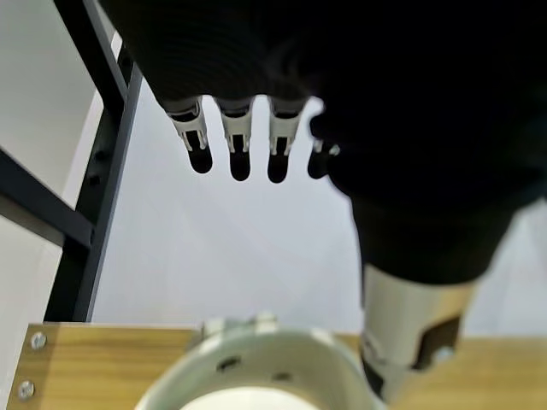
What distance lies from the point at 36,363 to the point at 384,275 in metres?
0.21

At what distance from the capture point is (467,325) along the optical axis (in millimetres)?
266

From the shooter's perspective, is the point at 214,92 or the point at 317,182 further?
the point at 317,182

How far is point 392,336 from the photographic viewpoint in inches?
3.43

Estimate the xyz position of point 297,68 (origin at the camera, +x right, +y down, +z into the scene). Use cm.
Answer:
(0.3, -3.1, 5.5)

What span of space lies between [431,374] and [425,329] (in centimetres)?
13.8

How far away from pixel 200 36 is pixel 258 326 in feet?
0.47

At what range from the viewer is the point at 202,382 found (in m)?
0.15

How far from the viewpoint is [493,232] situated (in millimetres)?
62

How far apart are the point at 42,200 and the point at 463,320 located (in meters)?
0.36

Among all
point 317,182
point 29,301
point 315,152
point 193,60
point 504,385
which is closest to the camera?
point 193,60

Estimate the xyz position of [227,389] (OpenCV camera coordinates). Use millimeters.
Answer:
(-32, 101, 160)

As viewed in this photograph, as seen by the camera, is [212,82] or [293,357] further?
[293,357]

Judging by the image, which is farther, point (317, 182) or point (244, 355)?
point (317, 182)

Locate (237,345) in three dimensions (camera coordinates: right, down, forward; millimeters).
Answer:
(-25, 71, 153)

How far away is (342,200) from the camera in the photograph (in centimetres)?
32.2

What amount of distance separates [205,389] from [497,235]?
16.3 centimetres

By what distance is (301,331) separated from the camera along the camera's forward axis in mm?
152

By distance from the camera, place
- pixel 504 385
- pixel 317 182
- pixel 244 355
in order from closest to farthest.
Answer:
pixel 244 355
pixel 504 385
pixel 317 182

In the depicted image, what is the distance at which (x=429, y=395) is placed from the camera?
0.582ft

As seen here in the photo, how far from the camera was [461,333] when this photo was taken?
0.861 feet

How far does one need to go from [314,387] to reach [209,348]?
6.7 centimetres

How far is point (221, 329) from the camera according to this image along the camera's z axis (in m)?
0.16
